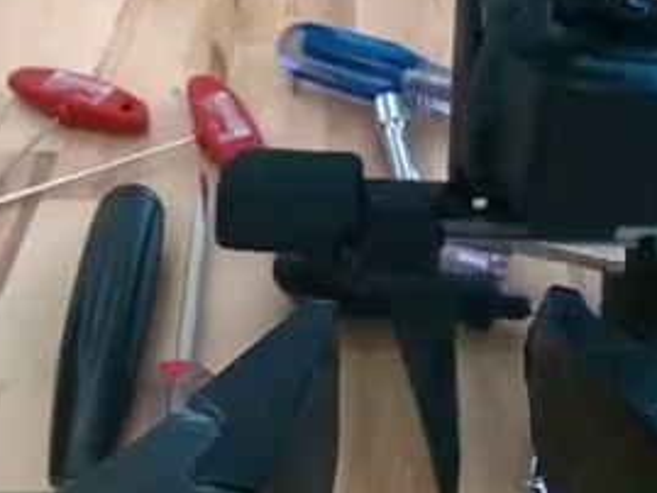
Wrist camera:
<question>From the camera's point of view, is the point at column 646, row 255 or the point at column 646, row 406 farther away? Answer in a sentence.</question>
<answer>Of the point at column 646, row 406 and the point at column 646, row 255, the camera is farther from the point at column 646, row 255.</answer>
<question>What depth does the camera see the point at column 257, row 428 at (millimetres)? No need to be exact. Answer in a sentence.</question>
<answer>Looking through the camera, the point at column 257, row 428 is about 70 mm away.</answer>
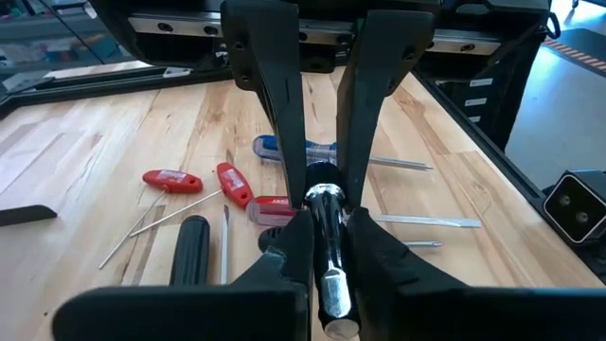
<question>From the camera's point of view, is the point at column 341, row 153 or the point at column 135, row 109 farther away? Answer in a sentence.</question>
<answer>Of the point at column 135, row 109 and the point at column 341, row 153, the camera is farther from the point at column 135, row 109.</answer>
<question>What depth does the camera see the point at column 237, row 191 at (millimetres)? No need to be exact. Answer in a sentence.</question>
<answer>Looking through the camera, the point at column 237, row 191 is about 316 mm away.</answer>
